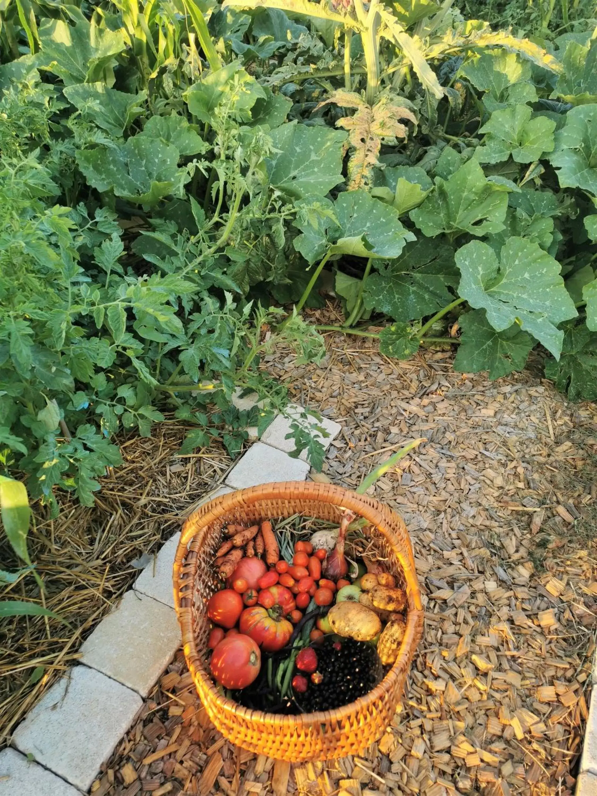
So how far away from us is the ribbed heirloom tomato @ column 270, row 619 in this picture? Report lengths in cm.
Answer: 123.0
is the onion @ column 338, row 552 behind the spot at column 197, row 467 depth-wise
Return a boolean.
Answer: False
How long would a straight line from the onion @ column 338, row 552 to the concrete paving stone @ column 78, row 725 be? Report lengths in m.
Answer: 0.463
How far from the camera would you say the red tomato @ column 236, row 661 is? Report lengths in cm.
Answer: 114.4
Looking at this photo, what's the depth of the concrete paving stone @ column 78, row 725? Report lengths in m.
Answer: 1.166
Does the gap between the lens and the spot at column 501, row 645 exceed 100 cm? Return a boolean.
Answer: True
